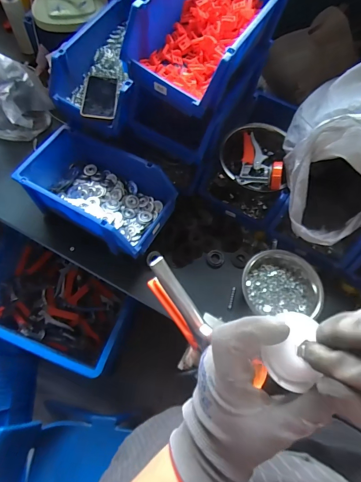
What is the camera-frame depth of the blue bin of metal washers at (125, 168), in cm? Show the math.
Opposite edges: (32, 152), (161, 228)
Actual size across the view ≈ 37.3 cm
Size in the image = √((161 − 32)² + (228 − 152)²) = 150 px
Focal length ≈ 310 px
Distance from the camera = focal length × actual size ÷ size in the image = 310 × 37.3 ÷ 150 = 77.1 cm
